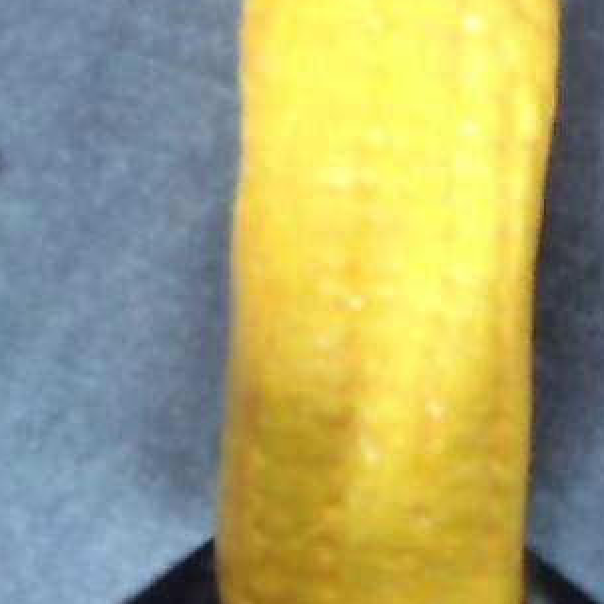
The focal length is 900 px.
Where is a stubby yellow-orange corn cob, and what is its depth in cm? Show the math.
Position in the image: (397, 30)
Opposite edges: (231, 334), (528, 348)
Apparent size = √((528 - 231)² + (348 - 334)²) = 297 px
Real size ≈ 3.4 cm
Depth = focal length · real size / apparent size = 900 · 3.4 / 297 = 10.3 cm
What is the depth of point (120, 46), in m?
0.134
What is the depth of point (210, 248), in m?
0.137
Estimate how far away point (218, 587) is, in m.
0.105
